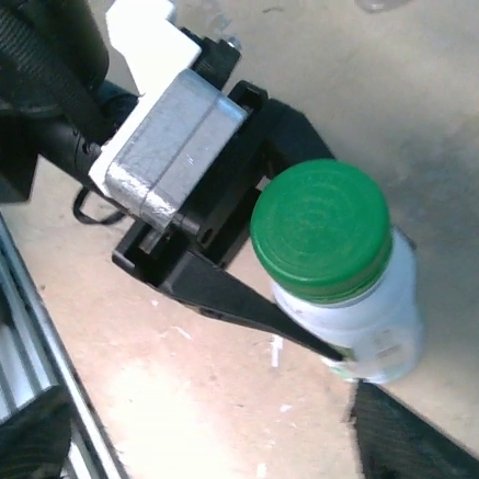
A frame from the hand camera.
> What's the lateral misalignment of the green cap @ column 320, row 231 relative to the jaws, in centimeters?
right by 2.9
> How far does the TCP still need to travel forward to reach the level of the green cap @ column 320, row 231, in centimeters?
3.8
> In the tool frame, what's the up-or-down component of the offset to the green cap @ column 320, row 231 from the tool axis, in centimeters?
up by 2.6
